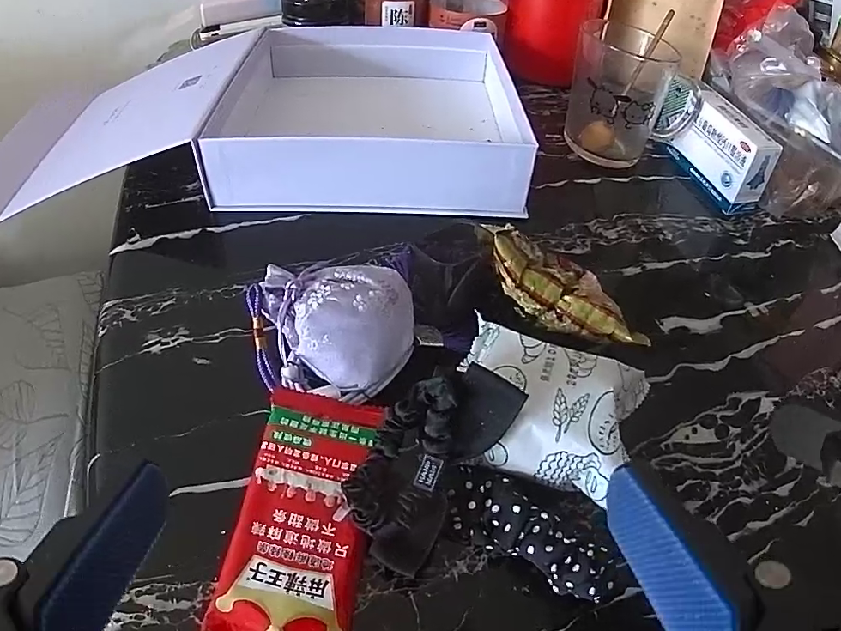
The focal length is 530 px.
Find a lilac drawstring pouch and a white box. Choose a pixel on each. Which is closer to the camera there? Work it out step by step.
Lilac drawstring pouch: at (346, 323), depth ≈ 24.8 cm
White box: at (308, 118), depth ≈ 45.2 cm
Compare the depths: 24.8 < 45.2
Closer to the camera: lilac drawstring pouch
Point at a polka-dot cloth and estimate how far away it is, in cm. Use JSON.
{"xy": [489, 508], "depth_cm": 20.9}
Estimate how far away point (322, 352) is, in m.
0.248
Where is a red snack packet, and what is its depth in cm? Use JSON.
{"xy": [275, 625], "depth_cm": 18.0}
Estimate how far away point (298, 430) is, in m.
0.229
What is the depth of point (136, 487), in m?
0.090
